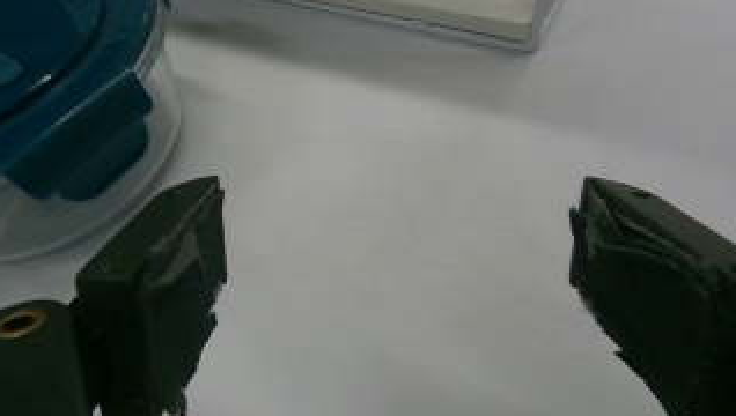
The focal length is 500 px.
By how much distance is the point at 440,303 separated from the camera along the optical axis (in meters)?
0.176

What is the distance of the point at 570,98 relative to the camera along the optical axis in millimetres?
221

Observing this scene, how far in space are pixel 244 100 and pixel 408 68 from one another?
8.3cm

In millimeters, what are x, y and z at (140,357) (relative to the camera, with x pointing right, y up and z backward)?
(-31, -20, -68)

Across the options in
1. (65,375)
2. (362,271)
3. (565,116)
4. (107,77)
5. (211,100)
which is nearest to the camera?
(65,375)

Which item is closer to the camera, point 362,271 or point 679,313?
point 679,313

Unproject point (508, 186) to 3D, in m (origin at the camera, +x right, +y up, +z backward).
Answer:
(0.055, 0.009, -0.200)

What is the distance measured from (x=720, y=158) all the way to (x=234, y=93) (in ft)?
0.701

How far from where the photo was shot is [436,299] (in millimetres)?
177

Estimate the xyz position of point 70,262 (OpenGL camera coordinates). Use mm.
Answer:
(-123, -22, -205)

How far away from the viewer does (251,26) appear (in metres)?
0.281

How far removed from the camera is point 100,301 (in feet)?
0.214

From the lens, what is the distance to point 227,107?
246mm

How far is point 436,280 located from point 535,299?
1.33 inches

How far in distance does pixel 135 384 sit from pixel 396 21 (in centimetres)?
23.1

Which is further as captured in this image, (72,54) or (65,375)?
(72,54)

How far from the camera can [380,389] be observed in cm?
16.3

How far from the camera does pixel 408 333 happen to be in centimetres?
17.2

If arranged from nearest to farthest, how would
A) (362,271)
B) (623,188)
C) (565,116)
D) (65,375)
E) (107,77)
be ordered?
(65,375) → (623,188) → (107,77) → (362,271) → (565,116)

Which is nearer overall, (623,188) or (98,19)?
(623,188)

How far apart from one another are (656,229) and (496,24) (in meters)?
0.182

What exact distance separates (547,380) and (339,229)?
0.292 ft

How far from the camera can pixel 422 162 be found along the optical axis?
211 mm
